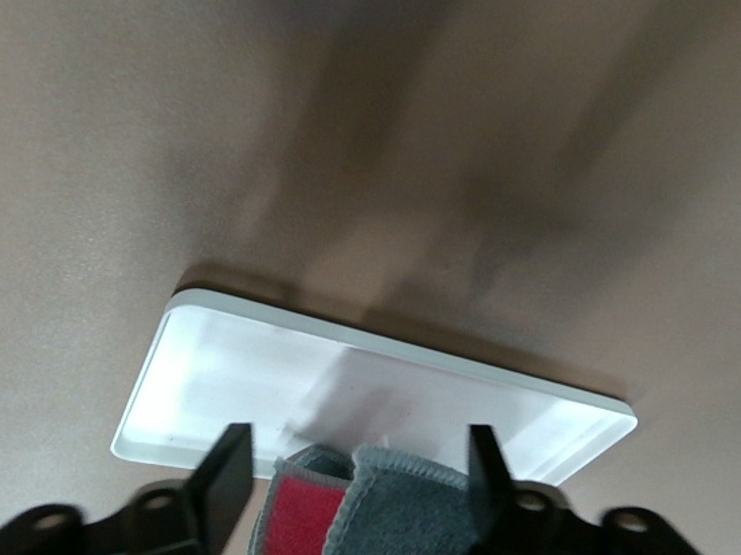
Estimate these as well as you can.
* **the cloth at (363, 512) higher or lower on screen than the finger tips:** lower
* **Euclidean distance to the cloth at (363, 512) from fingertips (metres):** 0.023
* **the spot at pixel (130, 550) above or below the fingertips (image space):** below
